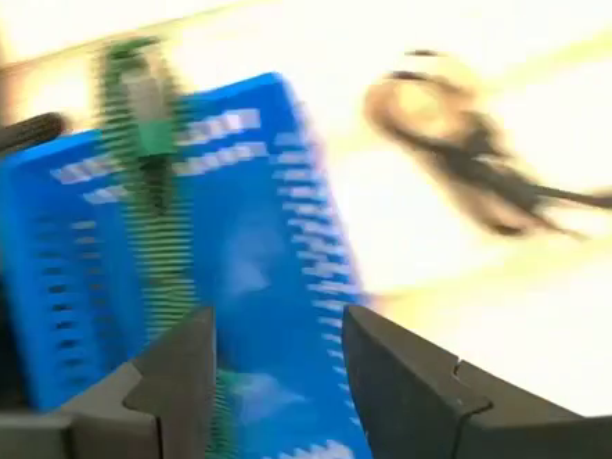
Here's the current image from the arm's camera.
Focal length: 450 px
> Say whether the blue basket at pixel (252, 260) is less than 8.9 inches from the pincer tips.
Yes.
